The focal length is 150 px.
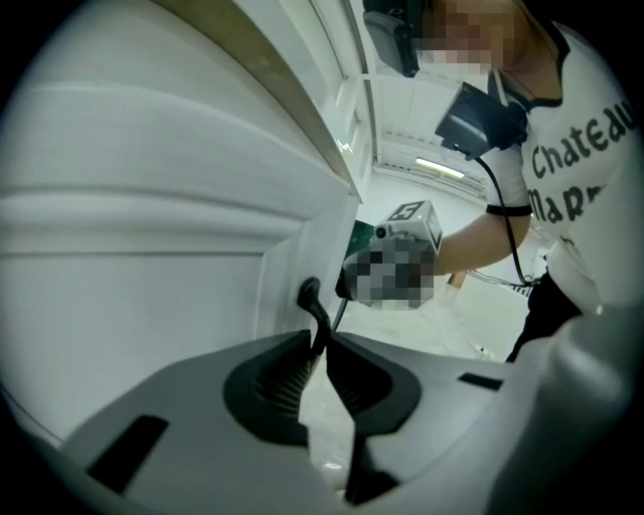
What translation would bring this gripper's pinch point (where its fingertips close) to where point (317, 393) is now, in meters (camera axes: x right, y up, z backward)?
(-0.026, -0.522, -0.407)

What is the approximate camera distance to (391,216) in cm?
25.6

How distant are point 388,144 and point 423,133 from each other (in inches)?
29.53

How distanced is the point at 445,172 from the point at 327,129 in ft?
14.357

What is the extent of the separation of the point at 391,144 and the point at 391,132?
0.262 meters

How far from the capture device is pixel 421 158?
2522 mm

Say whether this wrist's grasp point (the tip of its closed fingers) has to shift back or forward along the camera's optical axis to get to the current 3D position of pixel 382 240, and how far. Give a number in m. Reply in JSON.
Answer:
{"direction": "forward", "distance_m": 0.128}

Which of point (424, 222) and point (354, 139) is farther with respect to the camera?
point (354, 139)

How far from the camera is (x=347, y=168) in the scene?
31.3 cm

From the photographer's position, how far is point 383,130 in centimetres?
238.7

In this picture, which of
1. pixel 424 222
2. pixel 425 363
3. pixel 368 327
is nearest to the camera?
pixel 425 363

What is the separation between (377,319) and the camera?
3.842 feet

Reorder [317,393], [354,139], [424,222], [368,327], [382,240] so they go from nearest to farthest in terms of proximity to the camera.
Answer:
[424,222] → [382,240] → [317,393] → [368,327] → [354,139]

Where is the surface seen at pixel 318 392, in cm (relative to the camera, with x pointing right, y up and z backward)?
(-1.4, -57.5, -52.3)

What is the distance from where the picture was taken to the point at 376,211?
384.4 cm

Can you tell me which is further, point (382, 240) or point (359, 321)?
point (359, 321)

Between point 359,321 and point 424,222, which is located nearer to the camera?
point 424,222

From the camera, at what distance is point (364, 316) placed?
3.847 feet

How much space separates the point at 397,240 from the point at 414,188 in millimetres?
4425

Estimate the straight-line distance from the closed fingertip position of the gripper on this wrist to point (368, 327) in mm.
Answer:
1105

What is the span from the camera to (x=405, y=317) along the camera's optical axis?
1300mm

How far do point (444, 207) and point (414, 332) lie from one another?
3818 millimetres

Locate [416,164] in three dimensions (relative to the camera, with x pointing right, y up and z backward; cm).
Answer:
(235.5, 234.9, -308.6)

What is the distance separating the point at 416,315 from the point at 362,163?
2931 mm

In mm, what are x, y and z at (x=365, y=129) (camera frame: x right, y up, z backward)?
(739, 2171, -2047)

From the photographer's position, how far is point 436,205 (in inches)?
131.50

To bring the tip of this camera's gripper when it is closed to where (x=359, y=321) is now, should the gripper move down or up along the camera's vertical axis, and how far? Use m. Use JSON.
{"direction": "down", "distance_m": 0.432}
